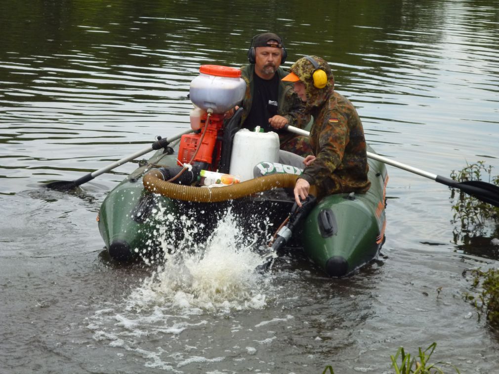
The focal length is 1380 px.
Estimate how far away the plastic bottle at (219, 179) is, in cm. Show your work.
Edge pixels: (199, 175), (240, 181)
Actual size ≈ 32.5 cm
Apparent size = √((240 - 199)² + (181 - 175)²) = 41 px
Distance = focal length · actual size / apparent size = 1380 · 32.5 / 41 = 1093.9 cm
